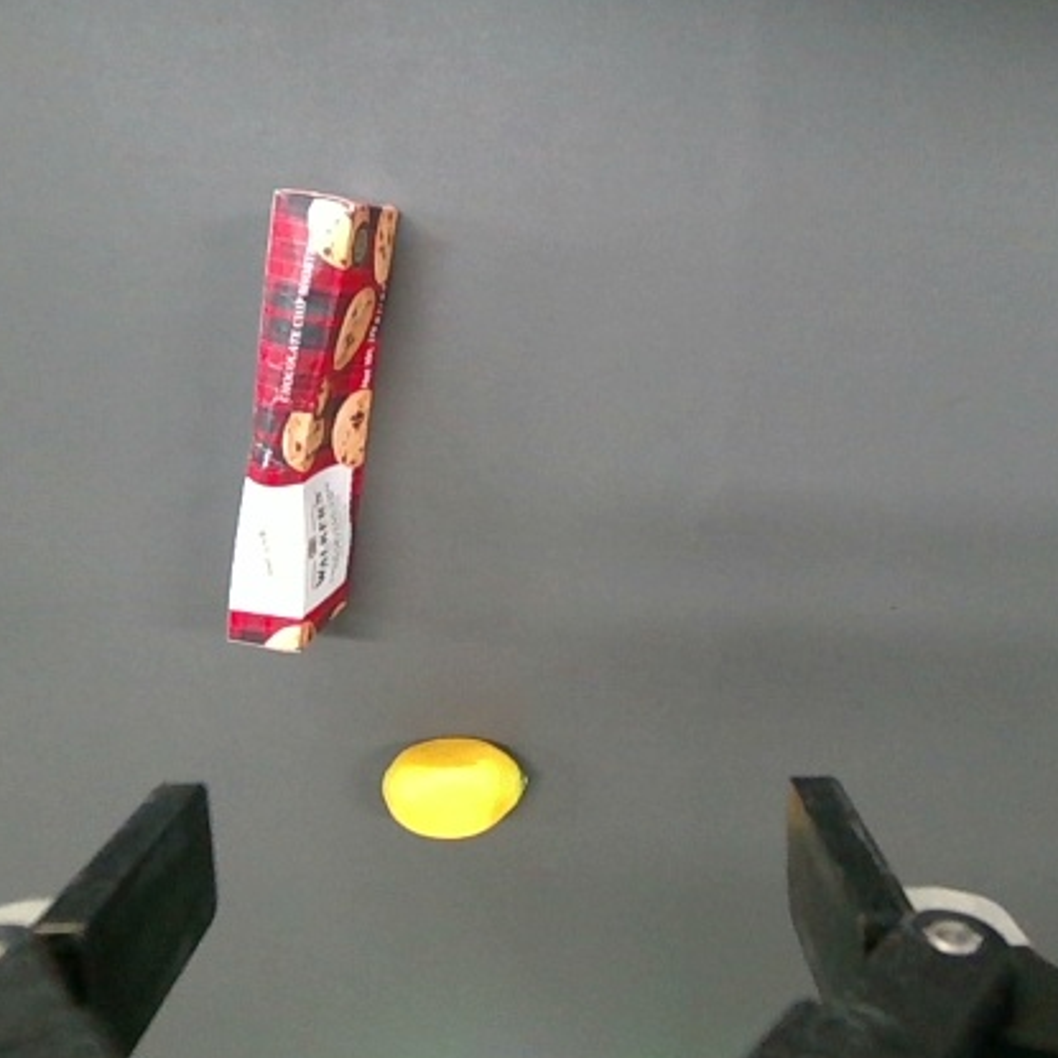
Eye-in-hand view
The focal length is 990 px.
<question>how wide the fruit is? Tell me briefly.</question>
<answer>5.8 centimetres or so.</answer>
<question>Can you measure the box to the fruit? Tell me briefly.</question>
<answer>21.3 centimetres</answer>
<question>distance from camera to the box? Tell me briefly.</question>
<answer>50.1 centimetres from the camera.</answer>
